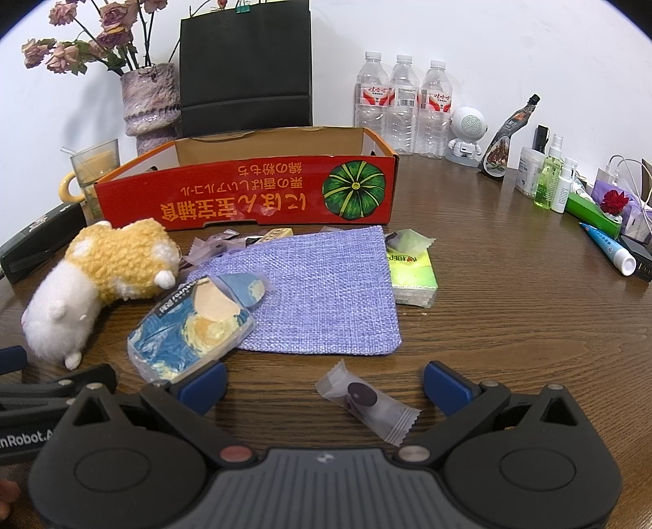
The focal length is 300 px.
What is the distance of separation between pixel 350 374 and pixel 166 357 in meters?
0.099

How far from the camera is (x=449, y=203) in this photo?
1.195ft

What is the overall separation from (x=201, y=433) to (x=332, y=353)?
0.354 feet

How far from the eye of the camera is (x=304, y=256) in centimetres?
20.7

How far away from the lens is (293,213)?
11.42 inches

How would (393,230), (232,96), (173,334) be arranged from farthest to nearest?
(232,96) → (393,230) → (173,334)

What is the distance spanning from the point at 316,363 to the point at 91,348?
0.160 meters

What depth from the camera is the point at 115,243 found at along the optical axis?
171 mm

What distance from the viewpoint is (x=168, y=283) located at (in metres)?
0.181

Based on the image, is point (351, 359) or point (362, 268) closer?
point (351, 359)

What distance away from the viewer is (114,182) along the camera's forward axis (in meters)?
0.251

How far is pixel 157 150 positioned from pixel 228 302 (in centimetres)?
37.2

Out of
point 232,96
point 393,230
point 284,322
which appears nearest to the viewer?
point 284,322

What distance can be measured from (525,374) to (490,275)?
0.107 metres

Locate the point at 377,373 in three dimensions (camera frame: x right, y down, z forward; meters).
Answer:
(0.028, 0.044, 0.161)

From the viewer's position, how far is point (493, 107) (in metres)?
0.528

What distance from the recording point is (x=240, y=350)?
0.171 m

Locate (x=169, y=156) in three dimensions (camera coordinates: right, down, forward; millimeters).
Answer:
(-261, -227, 418)

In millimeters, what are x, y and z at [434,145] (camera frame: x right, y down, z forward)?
(242, -334, 592)

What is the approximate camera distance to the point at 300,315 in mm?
181

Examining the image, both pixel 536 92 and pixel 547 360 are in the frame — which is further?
pixel 536 92

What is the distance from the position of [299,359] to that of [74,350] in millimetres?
155

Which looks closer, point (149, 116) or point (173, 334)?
point (173, 334)
